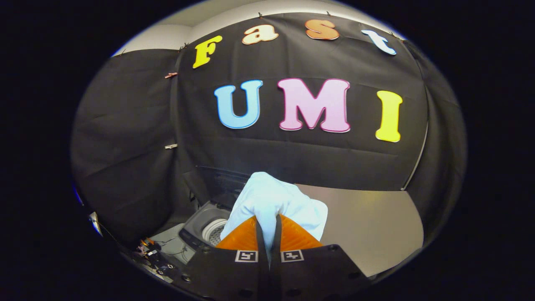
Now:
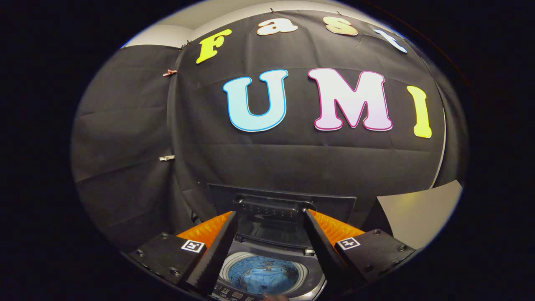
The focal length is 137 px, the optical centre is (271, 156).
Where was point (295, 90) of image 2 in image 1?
[267, 97]
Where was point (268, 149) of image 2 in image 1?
[246, 142]
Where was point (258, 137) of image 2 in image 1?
[240, 133]
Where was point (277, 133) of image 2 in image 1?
[254, 130]
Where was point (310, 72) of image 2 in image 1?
[279, 83]
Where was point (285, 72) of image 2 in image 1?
[260, 82]
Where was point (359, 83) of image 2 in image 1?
[321, 91]
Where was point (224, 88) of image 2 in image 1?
[215, 93]
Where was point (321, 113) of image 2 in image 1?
[285, 117]
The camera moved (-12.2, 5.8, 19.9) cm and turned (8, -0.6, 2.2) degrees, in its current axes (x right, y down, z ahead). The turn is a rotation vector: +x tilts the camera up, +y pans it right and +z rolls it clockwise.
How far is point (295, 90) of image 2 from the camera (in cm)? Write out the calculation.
Same point in image 1: (267, 97)
Lens distortion: too large to triangulate
Estimated depth ≈ 49.2 cm
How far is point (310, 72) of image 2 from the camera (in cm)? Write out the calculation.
Same point in image 1: (279, 83)
Lens distortion: too large to triangulate
Estimated depth ≈ 44.8 cm
